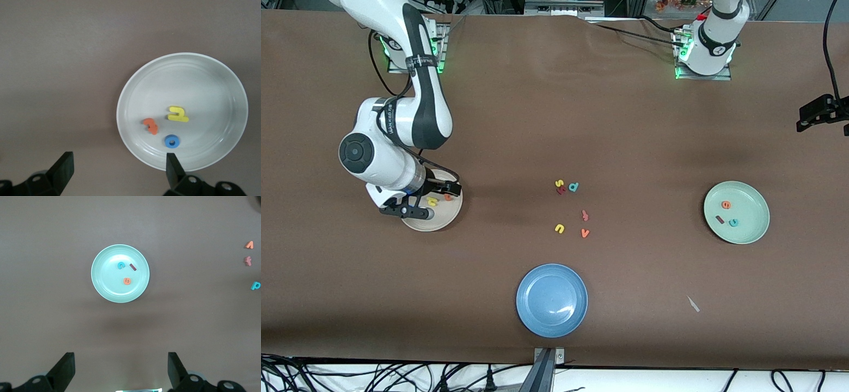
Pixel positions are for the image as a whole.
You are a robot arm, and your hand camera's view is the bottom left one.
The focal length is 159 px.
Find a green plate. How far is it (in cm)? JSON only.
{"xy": [102, 282], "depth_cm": 55.3}
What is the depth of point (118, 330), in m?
0.602
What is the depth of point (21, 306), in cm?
57.6
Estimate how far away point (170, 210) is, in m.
0.519
